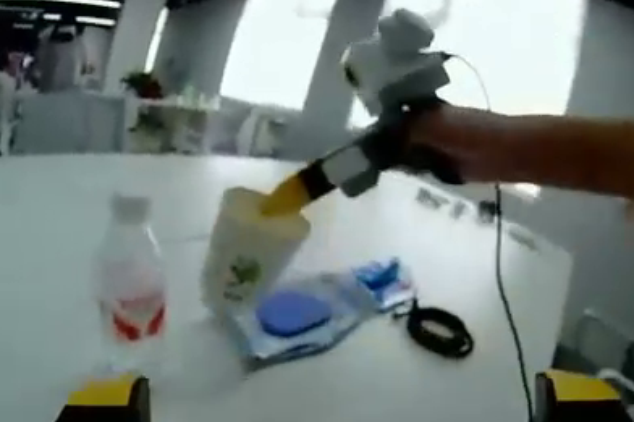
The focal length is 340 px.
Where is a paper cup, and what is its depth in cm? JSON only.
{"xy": [253, 248], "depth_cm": 24.0}
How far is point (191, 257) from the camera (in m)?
0.495
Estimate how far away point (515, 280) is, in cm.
82.4
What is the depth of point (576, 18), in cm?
162.0
